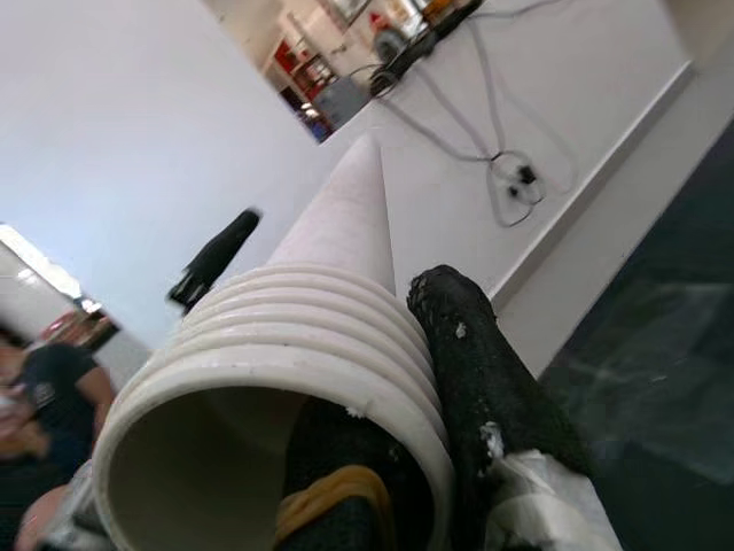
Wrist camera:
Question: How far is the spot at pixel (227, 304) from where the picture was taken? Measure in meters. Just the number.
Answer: 0.070

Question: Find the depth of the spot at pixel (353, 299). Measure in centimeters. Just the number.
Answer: 7.0

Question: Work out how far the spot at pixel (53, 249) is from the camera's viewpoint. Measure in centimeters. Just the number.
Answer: 113.5

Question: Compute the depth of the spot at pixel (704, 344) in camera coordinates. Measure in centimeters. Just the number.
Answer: 28.4

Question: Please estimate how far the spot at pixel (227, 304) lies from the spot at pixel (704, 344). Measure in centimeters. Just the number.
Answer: 31.7

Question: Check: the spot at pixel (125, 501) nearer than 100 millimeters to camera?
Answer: yep

